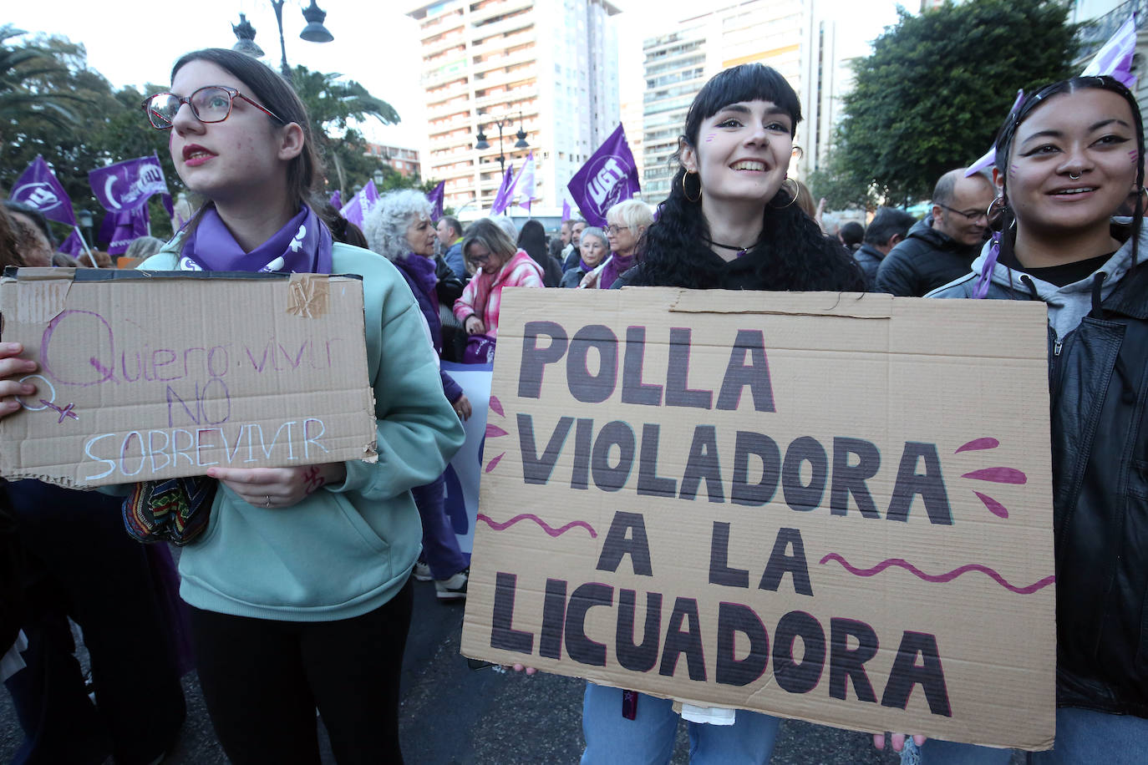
Prompt: Camera distance of the woman with white hair located at (418, 269)? Measure in m.
Response: Its depth is about 2.384m.

Prompt: Camera distance of the surface at (698, 573)? Measure in m.
Response: Its depth is about 0.879m.

Prompt: Camera distance of the surface at (503, 576)? Measure in m.
Response: Its depth is about 0.924m.

